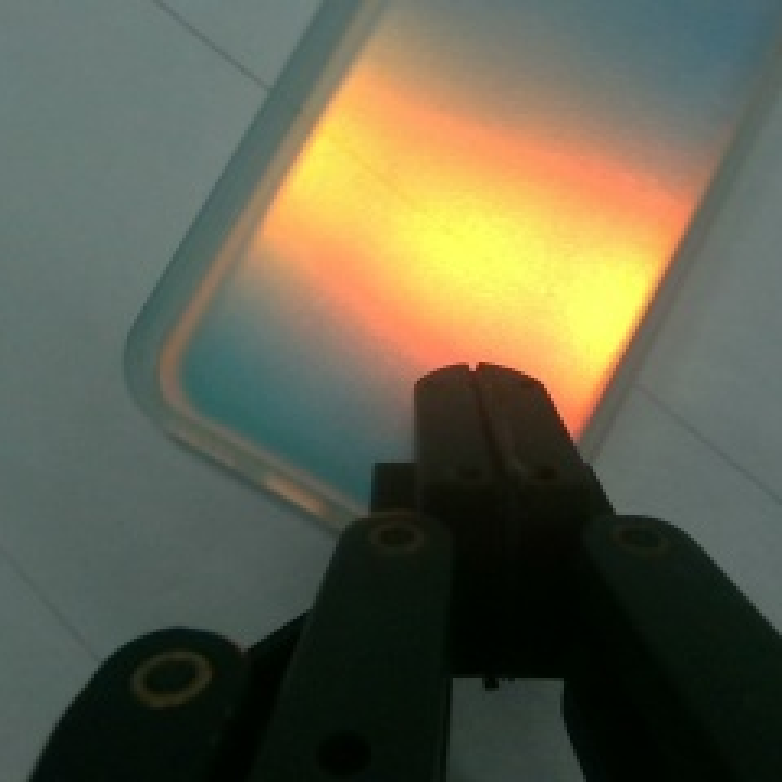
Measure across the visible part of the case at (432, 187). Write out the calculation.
True size ≈ 7.9 cm
Opposite edges: (267, 99), (660, 310)
Apparent size = √((660 - 267)² + (310 - 99)²) = 446 px
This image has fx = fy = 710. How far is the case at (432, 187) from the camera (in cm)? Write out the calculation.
Depth = focal length · true size / apparent size = 710 · 7.9 / 446 = 12.6 cm
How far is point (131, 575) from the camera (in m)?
0.12
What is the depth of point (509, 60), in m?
0.12
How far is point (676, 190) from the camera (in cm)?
11.6
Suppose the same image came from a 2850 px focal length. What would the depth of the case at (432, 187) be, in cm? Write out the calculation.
Depth = focal length · true size / apparent size = 2850 · 7.9 / 446 = 50.5 cm
